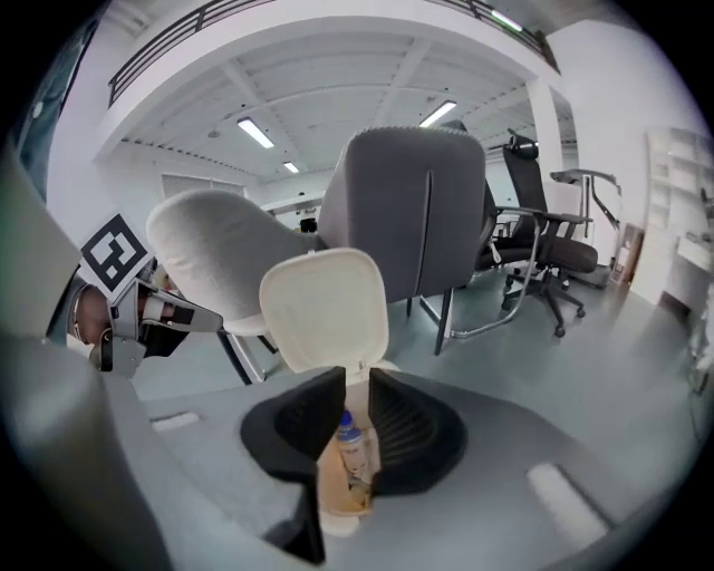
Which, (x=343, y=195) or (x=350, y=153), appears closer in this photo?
(x=350, y=153)

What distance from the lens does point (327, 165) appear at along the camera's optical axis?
15.605 ft

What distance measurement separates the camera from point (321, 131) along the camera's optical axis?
9.539ft

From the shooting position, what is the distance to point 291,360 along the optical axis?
0.27m

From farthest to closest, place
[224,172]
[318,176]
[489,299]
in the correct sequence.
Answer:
[318,176]
[224,172]
[489,299]

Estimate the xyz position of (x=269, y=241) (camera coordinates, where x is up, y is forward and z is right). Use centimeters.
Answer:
(8.2, 29.1, -16.4)

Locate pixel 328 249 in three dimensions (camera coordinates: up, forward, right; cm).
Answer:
(8.9, 40.9, -7.0)

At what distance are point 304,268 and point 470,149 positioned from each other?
39.4cm

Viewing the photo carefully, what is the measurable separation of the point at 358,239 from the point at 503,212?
0.63m

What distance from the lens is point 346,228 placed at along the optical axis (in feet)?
1.06

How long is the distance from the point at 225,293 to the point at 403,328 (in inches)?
35.12

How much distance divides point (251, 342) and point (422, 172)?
1277 mm

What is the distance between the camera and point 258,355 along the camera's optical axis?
90.6 centimetres

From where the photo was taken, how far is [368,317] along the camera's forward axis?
280 millimetres

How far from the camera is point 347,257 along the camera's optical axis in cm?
22.7

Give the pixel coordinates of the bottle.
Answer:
[353, 441]

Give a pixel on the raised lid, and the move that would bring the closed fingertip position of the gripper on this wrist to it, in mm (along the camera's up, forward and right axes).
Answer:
[324,307], offset (19, 150, -43)

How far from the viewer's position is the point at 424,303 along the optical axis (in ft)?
3.62

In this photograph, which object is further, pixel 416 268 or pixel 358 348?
pixel 416 268
